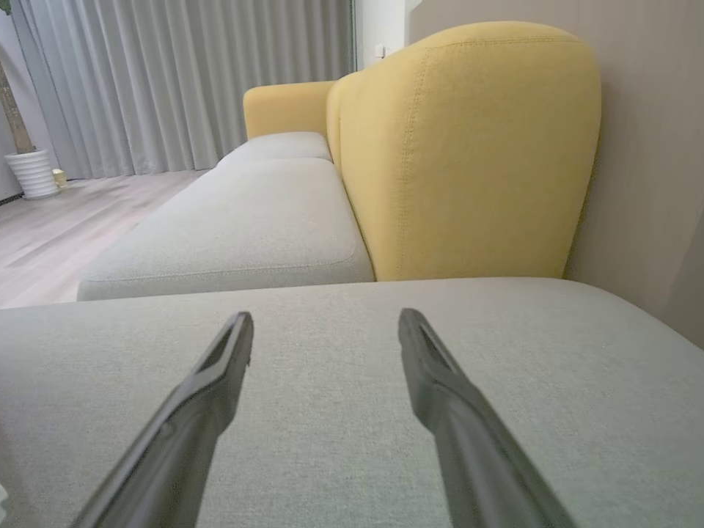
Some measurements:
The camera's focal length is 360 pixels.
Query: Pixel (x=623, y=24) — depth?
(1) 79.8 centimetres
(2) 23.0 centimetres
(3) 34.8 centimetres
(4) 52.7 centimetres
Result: (4)
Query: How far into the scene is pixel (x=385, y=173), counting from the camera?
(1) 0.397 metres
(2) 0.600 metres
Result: (2)
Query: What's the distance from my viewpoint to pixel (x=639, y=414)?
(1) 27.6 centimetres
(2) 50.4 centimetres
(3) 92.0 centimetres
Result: (1)
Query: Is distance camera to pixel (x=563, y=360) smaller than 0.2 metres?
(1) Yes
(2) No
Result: (2)
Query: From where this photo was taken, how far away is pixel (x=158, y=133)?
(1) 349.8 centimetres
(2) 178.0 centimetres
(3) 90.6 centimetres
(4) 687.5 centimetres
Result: (1)
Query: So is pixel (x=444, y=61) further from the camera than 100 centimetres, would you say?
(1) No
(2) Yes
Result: (1)
